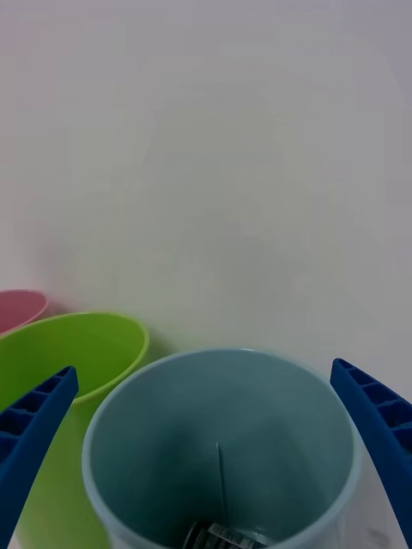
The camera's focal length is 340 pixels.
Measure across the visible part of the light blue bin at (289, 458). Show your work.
Actual span ≈ 15.7 cm
Edge pixels: (83, 449), (360, 449)
Span in pixels = 360 − 83 = 277 px
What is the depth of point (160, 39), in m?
0.26
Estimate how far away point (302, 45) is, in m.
0.21
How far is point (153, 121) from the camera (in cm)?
28.8
